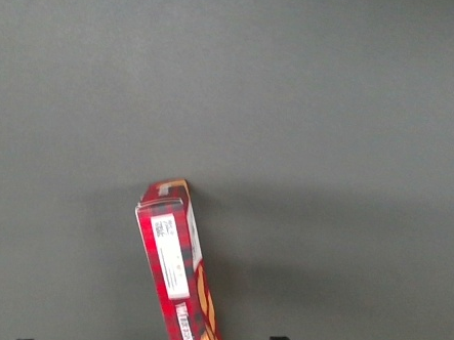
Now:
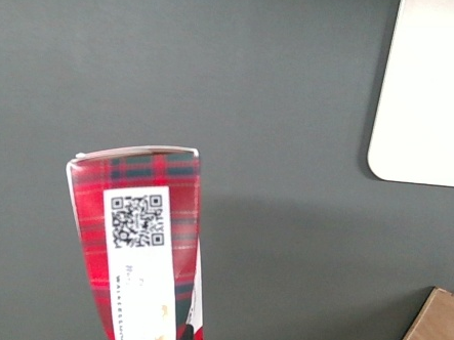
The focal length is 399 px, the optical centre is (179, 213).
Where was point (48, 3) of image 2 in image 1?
[101, 4]
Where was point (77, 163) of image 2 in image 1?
moved
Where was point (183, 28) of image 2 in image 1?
[274, 40]
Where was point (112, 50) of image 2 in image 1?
[178, 66]
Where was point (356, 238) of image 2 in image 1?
out of view
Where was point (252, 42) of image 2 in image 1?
[364, 62]
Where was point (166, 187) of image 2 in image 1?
moved
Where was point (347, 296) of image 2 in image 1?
out of view
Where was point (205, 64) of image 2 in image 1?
[298, 88]
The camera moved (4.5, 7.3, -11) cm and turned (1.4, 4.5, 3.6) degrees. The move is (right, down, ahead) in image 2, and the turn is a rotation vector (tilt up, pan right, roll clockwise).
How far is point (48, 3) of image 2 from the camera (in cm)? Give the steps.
Match in image 1: (101, 4)
Lens distortion: small
With the camera's turn undone = (101, 4) rotated by (-1.4, -4.5, -3.6) degrees = (56, 19)
Disparity in y = 19 - 3 = 16 px
Pixels from centre = 19 - 213 = -194 px
Depth = (focal length * move down - pixels from centre * move ahead) / disparity = (399 * 7.3 - (-194) * (-11)) / 16 = (2912.7 - 2134) / 16 = 778.7 / 16 = 48.7 cm
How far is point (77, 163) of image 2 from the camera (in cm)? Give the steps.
Match in image 1: it moved, so can't triangulate
Depth ≈ 12.1 cm
